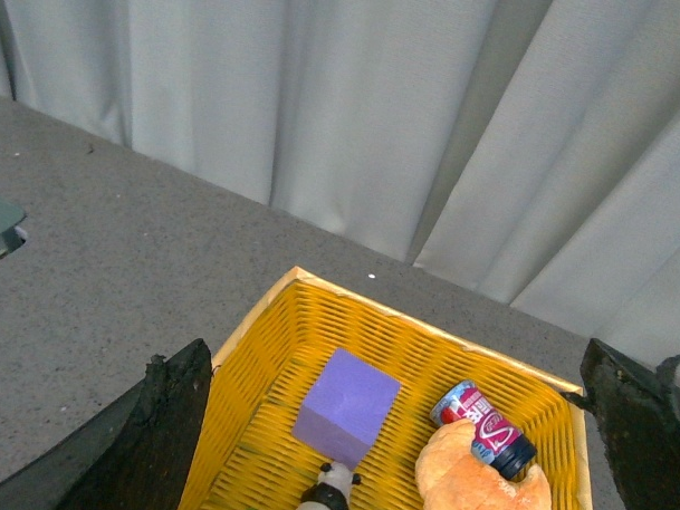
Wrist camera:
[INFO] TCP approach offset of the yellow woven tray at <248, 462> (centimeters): 14.4
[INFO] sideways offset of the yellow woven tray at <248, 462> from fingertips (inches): left by 3.5
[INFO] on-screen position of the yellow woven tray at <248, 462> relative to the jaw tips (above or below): below
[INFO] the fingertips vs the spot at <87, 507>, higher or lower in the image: higher
